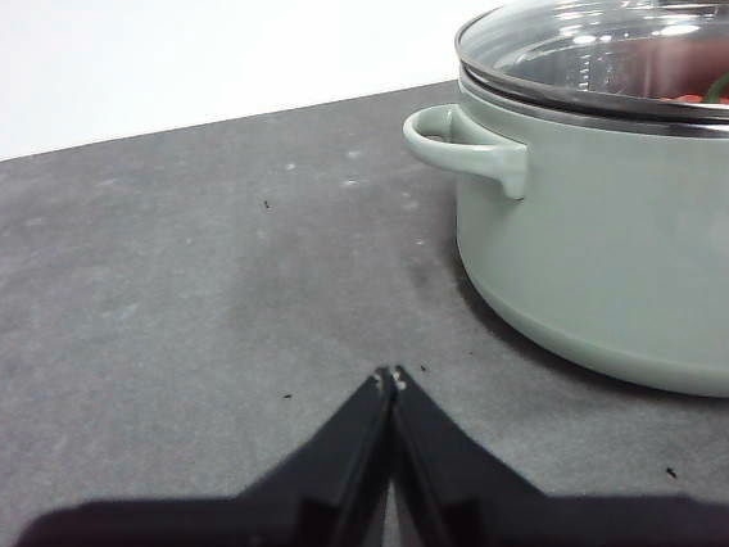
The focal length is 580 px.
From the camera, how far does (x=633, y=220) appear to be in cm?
22.0

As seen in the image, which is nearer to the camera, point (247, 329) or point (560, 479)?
point (560, 479)

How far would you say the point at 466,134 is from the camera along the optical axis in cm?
27.7

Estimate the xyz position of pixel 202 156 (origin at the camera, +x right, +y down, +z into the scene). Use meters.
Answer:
(-0.176, -0.128, 0.643)

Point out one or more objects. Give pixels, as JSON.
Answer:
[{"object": "pumpkin", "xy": [718, 89]}]

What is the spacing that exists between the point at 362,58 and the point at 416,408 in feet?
2.358

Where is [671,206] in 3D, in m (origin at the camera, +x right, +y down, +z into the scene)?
(0.112, -0.025, 0.209)

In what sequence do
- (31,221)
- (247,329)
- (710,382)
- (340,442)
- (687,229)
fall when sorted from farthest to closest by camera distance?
(31,221) > (247,329) > (710,382) > (687,229) > (340,442)

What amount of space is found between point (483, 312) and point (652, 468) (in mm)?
129

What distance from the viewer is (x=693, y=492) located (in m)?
0.231

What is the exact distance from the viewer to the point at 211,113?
74.5cm

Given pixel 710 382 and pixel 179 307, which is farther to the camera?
pixel 179 307

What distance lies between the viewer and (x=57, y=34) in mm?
660

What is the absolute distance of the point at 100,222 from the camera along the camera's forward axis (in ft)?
1.719

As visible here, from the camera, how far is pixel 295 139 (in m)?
0.654

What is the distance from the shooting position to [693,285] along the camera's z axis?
0.717ft

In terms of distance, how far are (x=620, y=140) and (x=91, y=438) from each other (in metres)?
0.282

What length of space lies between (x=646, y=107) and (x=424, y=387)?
0.168 metres
